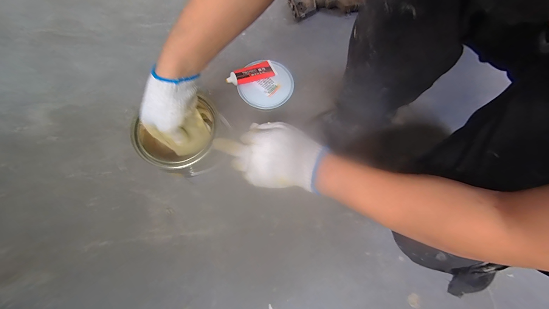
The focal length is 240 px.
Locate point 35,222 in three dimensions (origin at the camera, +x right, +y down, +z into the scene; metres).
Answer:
(-0.519, 0.148, 0.512)

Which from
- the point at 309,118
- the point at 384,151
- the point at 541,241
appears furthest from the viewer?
the point at 384,151

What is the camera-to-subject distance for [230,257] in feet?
1.675

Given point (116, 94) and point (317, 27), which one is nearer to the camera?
point (116, 94)

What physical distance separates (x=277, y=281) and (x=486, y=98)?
2.579 ft

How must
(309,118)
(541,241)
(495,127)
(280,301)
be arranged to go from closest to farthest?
(541,241) < (495,127) < (280,301) < (309,118)

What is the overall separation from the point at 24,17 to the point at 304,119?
839mm

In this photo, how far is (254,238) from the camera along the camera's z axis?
526 mm

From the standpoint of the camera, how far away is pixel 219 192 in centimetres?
54.7

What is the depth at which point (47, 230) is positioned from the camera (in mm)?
510

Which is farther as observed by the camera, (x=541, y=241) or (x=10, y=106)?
(x=10, y=106)

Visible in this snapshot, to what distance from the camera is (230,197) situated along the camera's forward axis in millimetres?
545

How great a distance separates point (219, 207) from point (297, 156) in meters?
0.289

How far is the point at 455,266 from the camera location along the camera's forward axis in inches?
12.55

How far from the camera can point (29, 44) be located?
0.642 m

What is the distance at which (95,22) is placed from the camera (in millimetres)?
701

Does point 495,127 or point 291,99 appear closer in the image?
point 495,127

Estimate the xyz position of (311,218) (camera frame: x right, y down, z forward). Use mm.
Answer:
(87, 148, 549)

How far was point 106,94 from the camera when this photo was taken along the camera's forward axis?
0.615 meters

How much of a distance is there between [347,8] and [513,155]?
0.615m

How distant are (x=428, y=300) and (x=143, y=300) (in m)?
0.604

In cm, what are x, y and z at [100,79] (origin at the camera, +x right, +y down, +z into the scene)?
(-46.3, -20.0, 62.7)

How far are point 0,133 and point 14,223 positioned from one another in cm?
23.4
